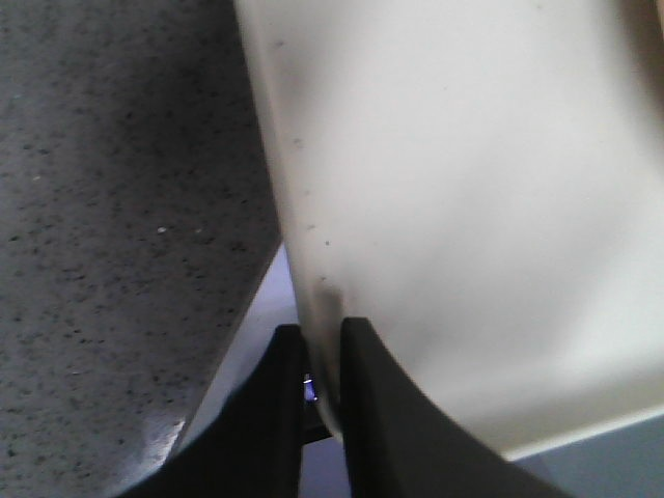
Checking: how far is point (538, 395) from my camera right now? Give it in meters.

The camera is 0.14 m from point (538, 395).

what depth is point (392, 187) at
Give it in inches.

Point (392, 187) sits about 5 in away.

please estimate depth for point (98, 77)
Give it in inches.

Depth: 7 in.

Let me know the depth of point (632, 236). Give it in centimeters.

Looks like 15 cm.

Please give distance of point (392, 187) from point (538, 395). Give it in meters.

Just about 0.07 m.

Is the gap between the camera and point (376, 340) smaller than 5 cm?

No.

